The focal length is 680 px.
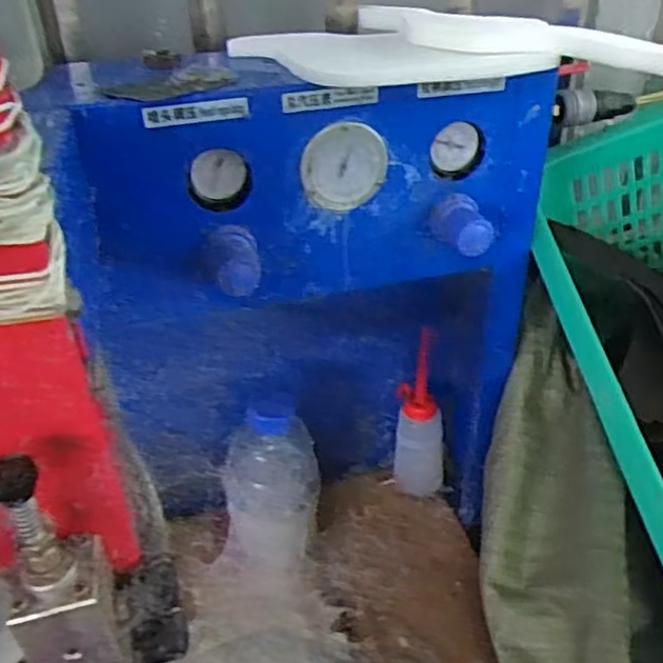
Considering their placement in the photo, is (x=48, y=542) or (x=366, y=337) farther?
(x=366, y=337)

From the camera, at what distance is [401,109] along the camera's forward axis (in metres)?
0.44

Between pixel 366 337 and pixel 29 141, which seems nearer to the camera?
pixel 29 141

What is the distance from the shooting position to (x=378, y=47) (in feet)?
1.43

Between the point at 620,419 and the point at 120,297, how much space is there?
0.33m

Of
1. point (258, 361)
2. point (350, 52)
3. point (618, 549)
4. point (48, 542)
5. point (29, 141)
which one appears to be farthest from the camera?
point (258, 361)

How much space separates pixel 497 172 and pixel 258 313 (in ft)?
0.76

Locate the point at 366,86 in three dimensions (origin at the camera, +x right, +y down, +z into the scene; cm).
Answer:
(2.2, -15.1, 41.9)

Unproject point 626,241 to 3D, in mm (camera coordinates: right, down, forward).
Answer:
(280, -85, 646)

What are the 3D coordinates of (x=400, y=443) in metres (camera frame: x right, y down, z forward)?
(0.070, 0.114, 0.693)

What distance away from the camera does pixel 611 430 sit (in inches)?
16.21

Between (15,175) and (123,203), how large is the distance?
0.23 metres

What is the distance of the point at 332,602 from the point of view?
0.62m

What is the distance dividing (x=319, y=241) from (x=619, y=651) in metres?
0.34

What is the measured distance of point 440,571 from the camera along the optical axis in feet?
2.12

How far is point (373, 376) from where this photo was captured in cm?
68.6

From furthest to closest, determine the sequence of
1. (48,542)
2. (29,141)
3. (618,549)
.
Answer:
(618,549)
(48,542)
(29,141)

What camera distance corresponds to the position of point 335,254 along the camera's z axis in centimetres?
48.1

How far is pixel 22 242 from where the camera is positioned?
22.2 centimetres

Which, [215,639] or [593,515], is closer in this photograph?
[593,515]

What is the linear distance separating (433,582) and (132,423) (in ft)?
1.04

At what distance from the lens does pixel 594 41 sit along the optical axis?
417 mm

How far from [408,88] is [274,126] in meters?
0.09
